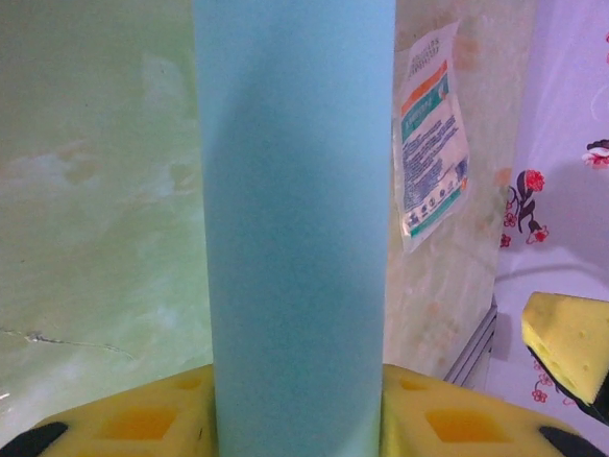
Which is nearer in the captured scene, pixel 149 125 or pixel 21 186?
pixel 21 186

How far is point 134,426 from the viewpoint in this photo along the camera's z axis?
7.1cm

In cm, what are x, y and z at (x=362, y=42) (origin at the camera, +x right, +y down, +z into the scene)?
(0.7, -2.4, 5.2)

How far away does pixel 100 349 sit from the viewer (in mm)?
106

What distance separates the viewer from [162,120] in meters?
0.11

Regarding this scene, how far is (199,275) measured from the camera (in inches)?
5.12

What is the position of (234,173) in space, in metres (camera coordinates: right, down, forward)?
(-0.009, -0.007, 0.055)

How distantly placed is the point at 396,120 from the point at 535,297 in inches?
4.66

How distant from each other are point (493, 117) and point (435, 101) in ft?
0.61

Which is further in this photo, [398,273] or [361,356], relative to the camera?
[398,273]

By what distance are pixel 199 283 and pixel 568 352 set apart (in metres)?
0.20

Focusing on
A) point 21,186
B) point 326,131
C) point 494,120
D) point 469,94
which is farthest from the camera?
point 494,120

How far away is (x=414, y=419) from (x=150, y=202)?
8.4 cm

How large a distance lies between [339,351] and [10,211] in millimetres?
74

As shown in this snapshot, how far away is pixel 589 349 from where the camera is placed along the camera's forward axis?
21.5 centimetres

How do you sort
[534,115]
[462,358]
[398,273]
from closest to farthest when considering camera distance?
1. [398,273]
2. [462,358]
3. [534,115]

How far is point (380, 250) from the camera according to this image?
6.2cm

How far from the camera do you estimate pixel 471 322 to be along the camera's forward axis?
1.628 ft

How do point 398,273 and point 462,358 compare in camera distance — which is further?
point 462,358

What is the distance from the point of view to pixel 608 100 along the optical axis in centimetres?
49.3

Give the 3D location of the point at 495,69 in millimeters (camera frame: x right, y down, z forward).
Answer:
(178, -148, 383)

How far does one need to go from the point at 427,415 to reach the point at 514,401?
0.69 m

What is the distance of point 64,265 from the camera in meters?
0.10
